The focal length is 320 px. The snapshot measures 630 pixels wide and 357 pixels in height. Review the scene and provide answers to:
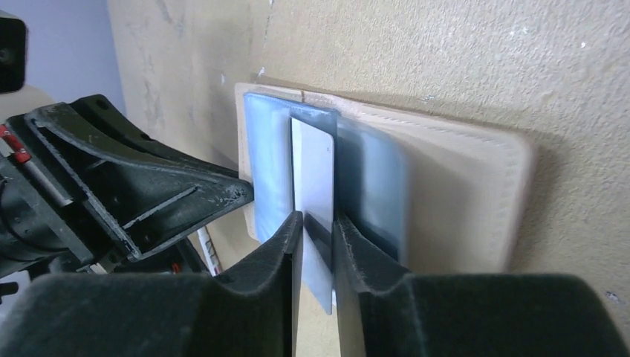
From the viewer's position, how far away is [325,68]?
0.456 feet

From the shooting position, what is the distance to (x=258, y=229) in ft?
0.67

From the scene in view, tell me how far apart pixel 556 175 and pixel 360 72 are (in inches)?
2.92

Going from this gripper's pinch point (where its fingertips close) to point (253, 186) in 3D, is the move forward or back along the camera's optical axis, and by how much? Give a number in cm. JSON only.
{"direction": "forward", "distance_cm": 4.7}

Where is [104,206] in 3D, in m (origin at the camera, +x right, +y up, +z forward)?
(-0.126, -0.013, 0.186)

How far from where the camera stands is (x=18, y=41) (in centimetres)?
18.0

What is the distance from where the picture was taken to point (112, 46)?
0.54 m

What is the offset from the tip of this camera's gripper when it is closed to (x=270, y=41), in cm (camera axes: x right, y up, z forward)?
(-2.4, 8.9, 1.7)

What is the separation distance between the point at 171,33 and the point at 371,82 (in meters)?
0.24

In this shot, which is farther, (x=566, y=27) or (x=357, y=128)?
(x=357, y=128)

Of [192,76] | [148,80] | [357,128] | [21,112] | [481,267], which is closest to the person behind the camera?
[481,267]

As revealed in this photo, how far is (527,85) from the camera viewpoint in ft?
0.27

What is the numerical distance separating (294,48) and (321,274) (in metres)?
0.11

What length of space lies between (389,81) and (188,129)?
0.24 m

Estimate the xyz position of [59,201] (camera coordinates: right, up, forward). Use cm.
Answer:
(-14.5, -1.0, 17.7)

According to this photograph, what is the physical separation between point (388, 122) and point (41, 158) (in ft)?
0.58

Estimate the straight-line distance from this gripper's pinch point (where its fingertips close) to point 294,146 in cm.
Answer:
3.4

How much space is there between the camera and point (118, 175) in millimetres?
192

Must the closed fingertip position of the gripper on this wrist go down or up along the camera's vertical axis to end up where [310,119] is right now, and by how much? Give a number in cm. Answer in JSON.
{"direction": "up", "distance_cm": 4.4}

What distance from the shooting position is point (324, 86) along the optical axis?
0.469 feet

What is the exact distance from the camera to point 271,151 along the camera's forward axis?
168mm

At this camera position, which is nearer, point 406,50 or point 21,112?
point 406,50

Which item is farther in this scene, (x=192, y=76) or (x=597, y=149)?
(x=192, y=76)

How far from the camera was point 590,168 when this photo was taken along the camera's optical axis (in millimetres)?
76

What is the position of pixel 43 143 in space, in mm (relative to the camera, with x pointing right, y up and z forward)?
(-148, 21, 170)

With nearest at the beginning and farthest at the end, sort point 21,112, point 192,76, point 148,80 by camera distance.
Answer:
point 21,112 → point 192,76 → point 148,80

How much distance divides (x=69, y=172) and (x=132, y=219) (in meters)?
0.04
